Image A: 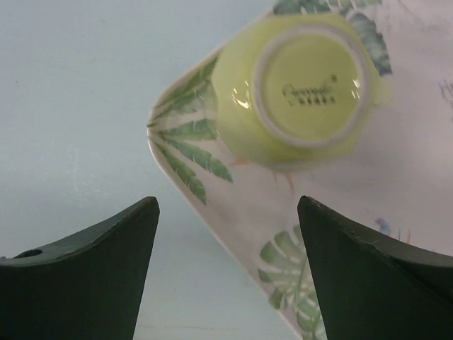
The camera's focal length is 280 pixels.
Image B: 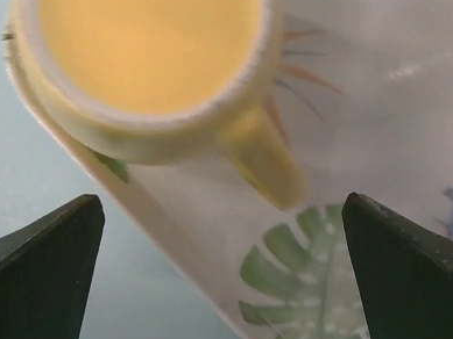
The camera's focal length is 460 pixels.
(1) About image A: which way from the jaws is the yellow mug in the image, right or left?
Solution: Right.
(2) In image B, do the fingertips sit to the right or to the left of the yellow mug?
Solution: Right.
